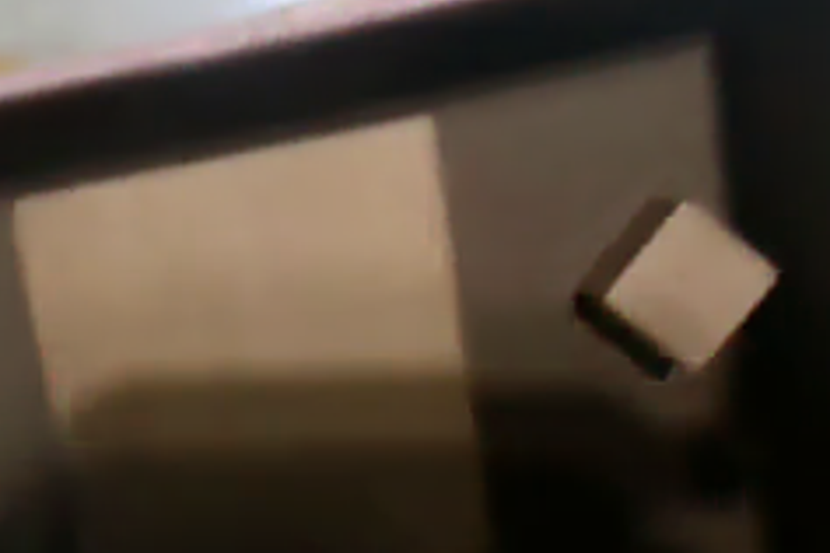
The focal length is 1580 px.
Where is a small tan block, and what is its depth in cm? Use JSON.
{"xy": [677, 285], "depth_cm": 25.2}
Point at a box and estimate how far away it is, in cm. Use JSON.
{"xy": [274, 470], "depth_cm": 22.0}
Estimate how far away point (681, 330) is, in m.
0.254
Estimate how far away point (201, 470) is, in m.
0.220
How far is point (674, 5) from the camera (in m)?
0.256
